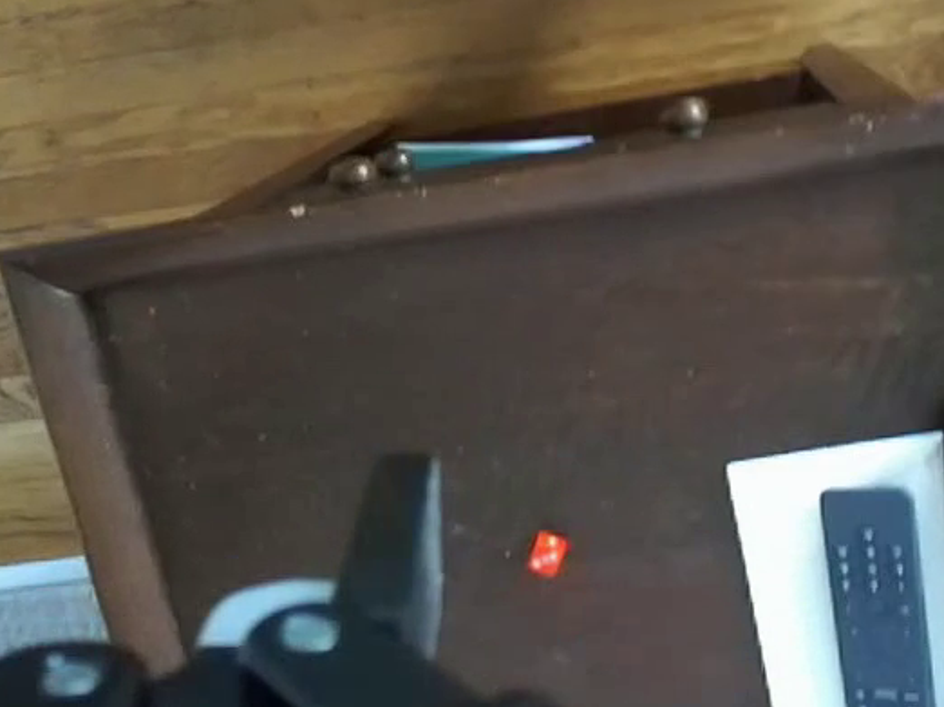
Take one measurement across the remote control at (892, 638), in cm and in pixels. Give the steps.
Actual size ≈ 4.4 cm
Edge pixels: (837, 645), (927, 634)
Size in the image = √((927 - 837)² + (645 - 634)²) = 91 px
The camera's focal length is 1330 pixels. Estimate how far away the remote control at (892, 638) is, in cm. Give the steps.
Distance = focal length · actual size / size in the image = 1330 · 4.4 / 91 = 64.3 cm
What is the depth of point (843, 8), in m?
1.247
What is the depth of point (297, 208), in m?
0.644
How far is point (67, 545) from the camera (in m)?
1.519
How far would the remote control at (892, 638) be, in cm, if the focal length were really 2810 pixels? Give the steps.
Distance = focal length · actual size / size in the image = 2810 · 4.4 / 91 = 135.9 cm
